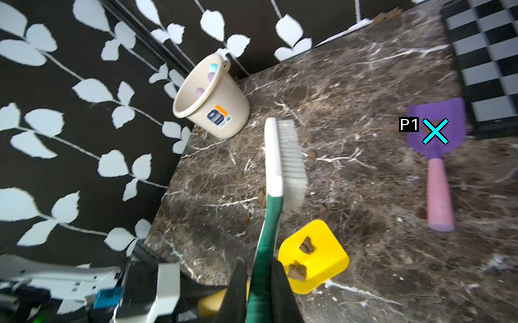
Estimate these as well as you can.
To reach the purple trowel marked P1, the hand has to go right.
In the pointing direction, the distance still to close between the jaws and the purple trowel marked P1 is 8.9 inches.
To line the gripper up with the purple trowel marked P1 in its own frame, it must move 0.1 inches up.
